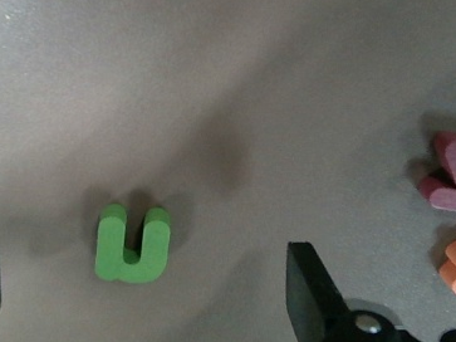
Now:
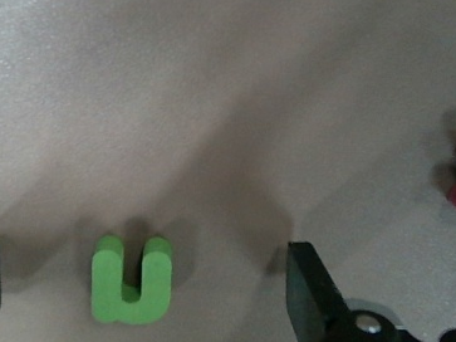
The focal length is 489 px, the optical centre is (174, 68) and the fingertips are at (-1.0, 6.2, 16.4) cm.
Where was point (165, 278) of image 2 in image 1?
[163, 245]
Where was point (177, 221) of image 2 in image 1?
[176, 195]
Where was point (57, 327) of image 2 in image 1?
[61, 283]
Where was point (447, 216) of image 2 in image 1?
[416, 205]
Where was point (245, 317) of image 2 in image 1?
[230, 282]
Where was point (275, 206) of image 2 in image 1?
[265, 188]
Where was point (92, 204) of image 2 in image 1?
[100, 174]
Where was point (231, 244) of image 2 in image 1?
[223, 218]
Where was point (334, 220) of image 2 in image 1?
[316, 203]
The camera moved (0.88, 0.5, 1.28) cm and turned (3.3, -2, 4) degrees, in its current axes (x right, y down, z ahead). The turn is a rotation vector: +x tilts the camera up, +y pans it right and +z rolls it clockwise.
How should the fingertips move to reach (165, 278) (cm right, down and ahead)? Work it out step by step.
In image 1: (163, 245)
Lens distortion: small
Without the rotation = (163, 245) rotated by (-3.3, 2, -4) degrees = (194, 277)
Parallax in x = 194 - 165 = 29 px
Pixels from centre = 194 - 174 = 20 px
Depth = (focal length * move right - pixels from centre * move ahead) / parallax = (489 * 0.88 - 20 * 1.28) / 29 = (430.32 - 25.6) / 29 = 404.72 / 29 = 14.0 cm
Right of the camera = (x - centre x) * depth / focal length = (165 - 174) * 14.0 / 489 = -0.3 cm
Down from the camera = (y - centre y) * depth / focal length = (278 - 68) * 14.0 / 489 = 6.0 cm
Offset = (right, down, depth) - fingertips = (-0.3, 6.0, 14.0) - (-1.0, 6.2, 16.4) = (0.7, -0.2, -2.4) cm
Is that point where the fingertips would close? yes
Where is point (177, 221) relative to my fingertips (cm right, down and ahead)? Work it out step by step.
In image 1: (176, 195)
Lens distortion: small
Without the rotation = (176, 195) rotated by (-3.3, 2, -4) degrees = (203, 225)
Parallax in x = 203 - 177 = 26 px
Pixels from centre = 203 - 174 = 29 px
Depth = (focal length * move right - pixels from centre * move ahead) / parallax = (489 * 0.88 - 29 * 1.28) / 26 = (430.32 - 37.12) / 26 = 393.2 / 26 = 15.1 cm
Right of the camera = (x - centre x) * depth / focal length = (177 - 174) * 15.1 / 489 = 0.1 cm
Down from the camera = (y - centre y) * depth / focal length = (221 - 68) * 15.1 / 489 = 4.7 cm
Offset = (right, down, depth) - fingertips = (0.1, 4.7, 15.1) - (-1.0, 6.2, 16.4) = (1.1, -1.5, -1.3) cm
Is that point where the fingertips would close? maybe
